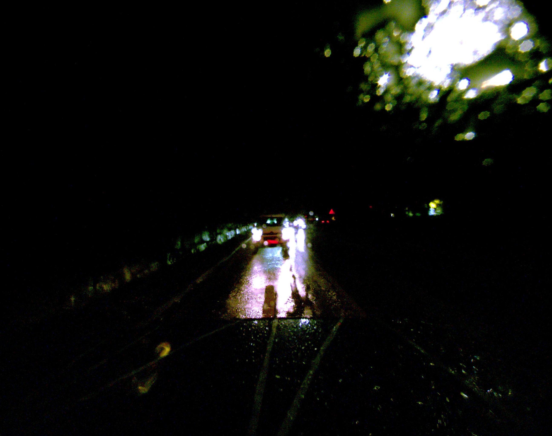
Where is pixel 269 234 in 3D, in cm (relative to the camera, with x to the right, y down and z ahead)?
(-35, 68, 902)

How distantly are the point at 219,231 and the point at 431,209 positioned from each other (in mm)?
81985

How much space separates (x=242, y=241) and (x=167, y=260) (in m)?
7.64

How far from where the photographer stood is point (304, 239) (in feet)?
46.4

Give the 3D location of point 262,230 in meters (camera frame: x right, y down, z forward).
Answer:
(-0.70, 0.52, 9.51)

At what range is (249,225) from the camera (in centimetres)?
2268

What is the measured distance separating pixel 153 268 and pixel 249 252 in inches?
195

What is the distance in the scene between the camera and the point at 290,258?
311 inches

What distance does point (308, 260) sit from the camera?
753 centimetres

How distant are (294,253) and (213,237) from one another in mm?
3964

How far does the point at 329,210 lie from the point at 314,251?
67.1ft

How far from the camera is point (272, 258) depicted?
8350mm

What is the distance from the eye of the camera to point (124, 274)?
3.86 metres

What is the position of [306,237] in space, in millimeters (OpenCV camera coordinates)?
(2398, 1403, 15964)

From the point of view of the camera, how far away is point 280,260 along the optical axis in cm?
770

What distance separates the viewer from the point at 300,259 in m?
7.77

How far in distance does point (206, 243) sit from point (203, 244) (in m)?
0.54

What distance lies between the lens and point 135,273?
4.11m
